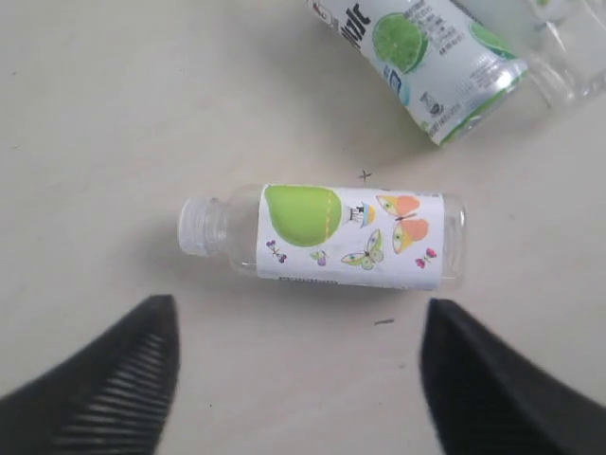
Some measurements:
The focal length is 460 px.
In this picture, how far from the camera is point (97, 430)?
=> Point (97, 430) sits about 7.5 cm away.
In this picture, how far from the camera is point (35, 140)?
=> Point (35, 140) sits about 37.6 cm away.
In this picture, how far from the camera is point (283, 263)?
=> Point (283, 263) sits about 28.3 cm away.
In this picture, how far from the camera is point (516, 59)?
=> Point (516, 59) sits about 27.3 cm away.
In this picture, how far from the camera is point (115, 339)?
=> Point (115, 339) sits about 9.1 cm away.
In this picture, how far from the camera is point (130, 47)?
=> Point (130, 47) sits about 36.9 cm away.
